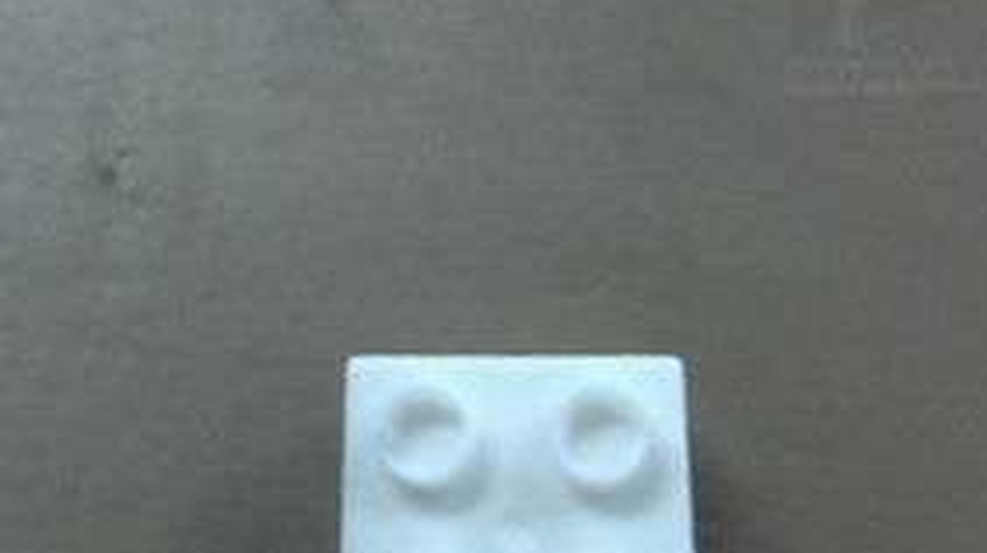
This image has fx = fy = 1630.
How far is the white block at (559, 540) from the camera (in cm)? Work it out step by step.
True span ≈ 3.1 cm
Edges: (344, 540), (691, 540)
Apparent span = 691 - 344 = 347 px
Depth = focal length · true span / apparent span = 1630 · 3.1 / 347 = 14.6 cm
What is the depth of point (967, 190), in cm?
17.7
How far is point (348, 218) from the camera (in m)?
0.182
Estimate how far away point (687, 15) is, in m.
0.188
